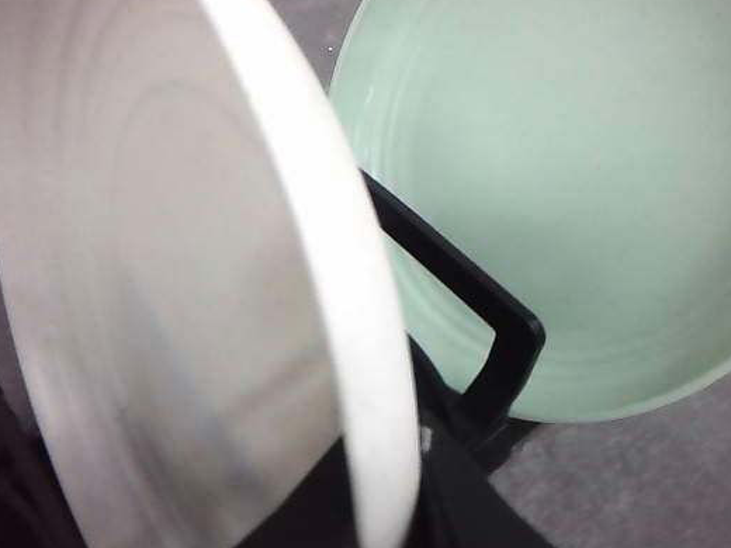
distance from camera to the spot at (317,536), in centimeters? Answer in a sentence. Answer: The depth of the spot at (317,536) is 8.2 centimeters.
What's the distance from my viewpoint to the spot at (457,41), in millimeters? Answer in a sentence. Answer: The spot at (457,41) appears at a camera distance of 271 millimeters.
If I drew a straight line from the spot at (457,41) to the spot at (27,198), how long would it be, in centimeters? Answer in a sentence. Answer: The spot at (457,41) and the spot at (27,198) are 17.8 centimeters apart.
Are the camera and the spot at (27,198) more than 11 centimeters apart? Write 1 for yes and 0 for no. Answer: 1
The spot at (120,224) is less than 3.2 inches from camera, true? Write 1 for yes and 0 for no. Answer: 0
